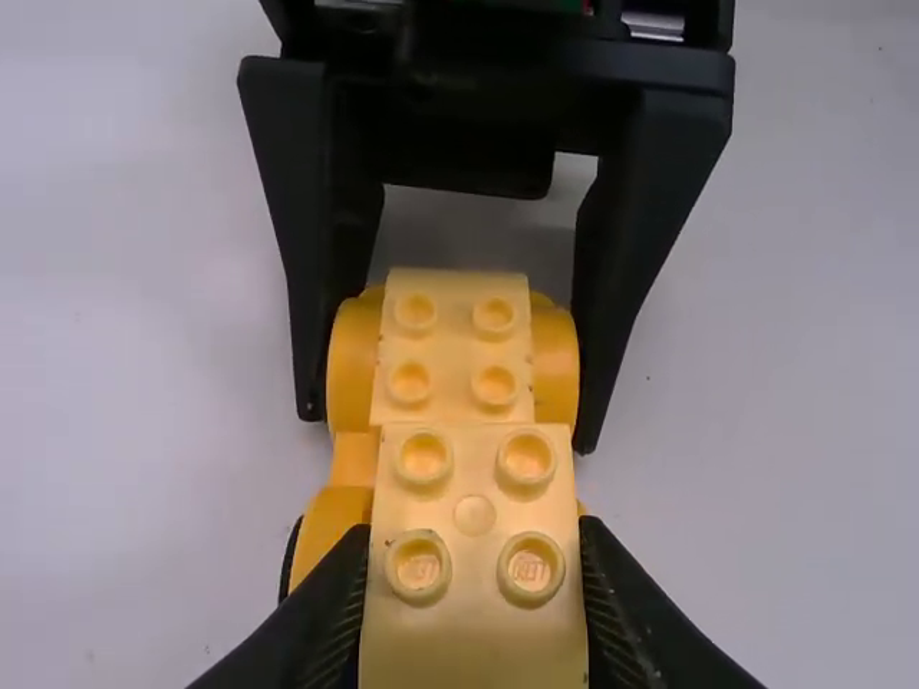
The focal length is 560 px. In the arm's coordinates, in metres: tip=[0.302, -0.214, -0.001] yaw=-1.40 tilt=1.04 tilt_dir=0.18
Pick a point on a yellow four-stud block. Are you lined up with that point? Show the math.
Yellow four-stud block: pixel (473, 503)
Where the gripper would land if it went straight down: (474, 553)
Offset right in the picture: about 0.001 m
Offset up in the picture: about 0.004 m
Picture right, in the arm's axes = (cos(yaw), sin(yaw)) = (cos(-1.40), sin(-1.40)) = (0.170, -0.985)
Picture up, in the arm's axes = (-sin(yaw), cos(yaw)) = (0.985, 0.170)
Move = offset right * picture right + offset up * picture up = 0.001 * (0.170, -0.985) + 0.004 * (0.985, 0.170) = (0.004, 0.000) m
Goal = tip + move = (0.302, -0.214) + (0.004, 0.000) = (0.306, -0.214) m
Length of the move = sqrt(0.004^2 + 0.000^2) = 0.004 m
Lined up (within 0.02 m)? 0.004 < 0.02, so yes
